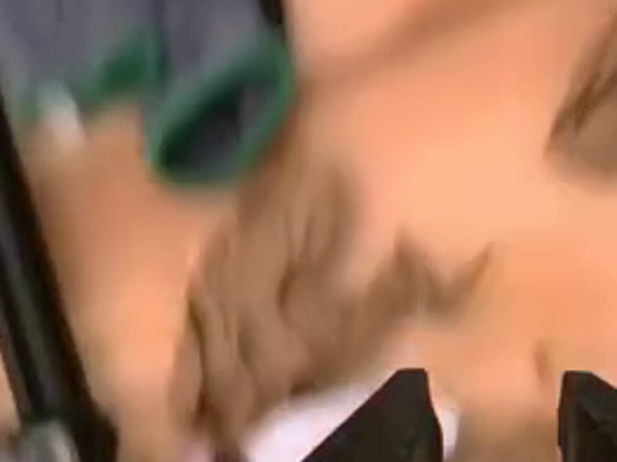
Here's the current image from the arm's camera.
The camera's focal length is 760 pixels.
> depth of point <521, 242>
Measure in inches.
about 11.1 in
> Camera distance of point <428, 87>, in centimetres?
about 30.3 cm
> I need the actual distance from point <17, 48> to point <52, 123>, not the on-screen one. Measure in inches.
about 1.3 in
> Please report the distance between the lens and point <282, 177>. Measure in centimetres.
about 31.7 cm
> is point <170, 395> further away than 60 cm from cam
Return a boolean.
false
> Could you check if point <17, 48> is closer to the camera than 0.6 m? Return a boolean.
true
